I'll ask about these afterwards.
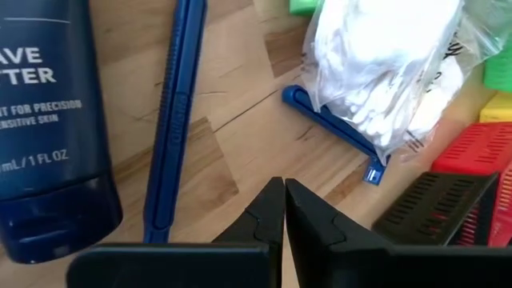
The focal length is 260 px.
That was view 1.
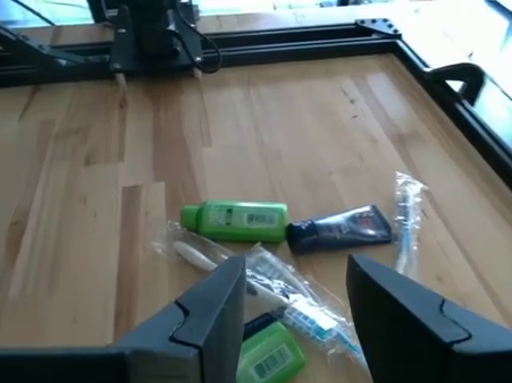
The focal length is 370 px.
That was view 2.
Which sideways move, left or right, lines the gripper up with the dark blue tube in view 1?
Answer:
Left.
